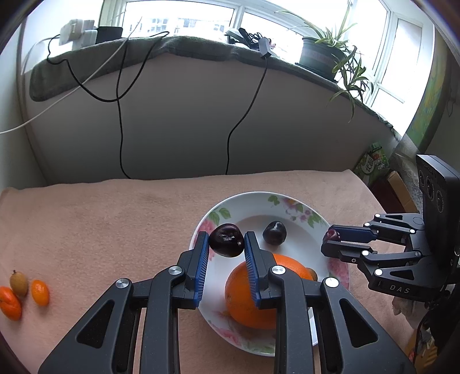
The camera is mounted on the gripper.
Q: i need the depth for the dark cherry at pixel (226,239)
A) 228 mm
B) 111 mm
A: B) 111 mm
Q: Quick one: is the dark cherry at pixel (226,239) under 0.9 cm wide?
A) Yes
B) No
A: B) No
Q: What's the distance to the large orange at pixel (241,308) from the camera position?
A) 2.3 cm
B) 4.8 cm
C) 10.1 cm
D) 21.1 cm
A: C) 10.1 cm
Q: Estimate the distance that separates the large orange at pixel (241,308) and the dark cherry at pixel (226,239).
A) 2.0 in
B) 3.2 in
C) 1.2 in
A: A) 2.0 in
